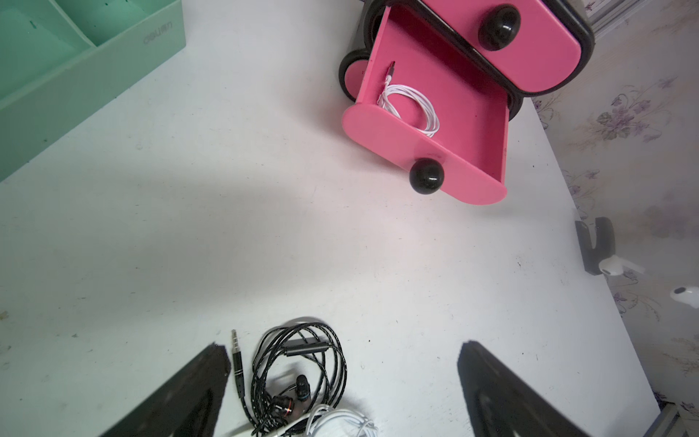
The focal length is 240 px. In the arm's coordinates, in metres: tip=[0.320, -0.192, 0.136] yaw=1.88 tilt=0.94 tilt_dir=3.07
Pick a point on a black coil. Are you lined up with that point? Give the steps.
Black coil: pixel (305, 348)
Going straight down, the gripper lands at: (277, 336)
Gap right in the image ≈ 0.024 m
Gap up in the image ≈ -0.009 m
Image right, in the arm's axes = (cos(yaw), sin(yaw)) = (cos(1.88), sin(1.88)) = (-0.304, 0.953)
Image up, in the arm's axes = (-sin(yaw), cos(yaw)) = (-0.953, -0.304)
Move = gap right · image right + gap up · image up = 0.024 · (-0.304, 0.953) + (-0.009) · (-0.953, -0.304) = (0.001, 0.026) m
Goal = tip + move = (0.320, -0.192) + (0.001, 0.026) = (0.321, -0.166) m
Distance to move = √(0.001² + 0.026²) = 0.026 m
Lined up (within 0.02 m)? 0.026 ≥ 0.02, so no
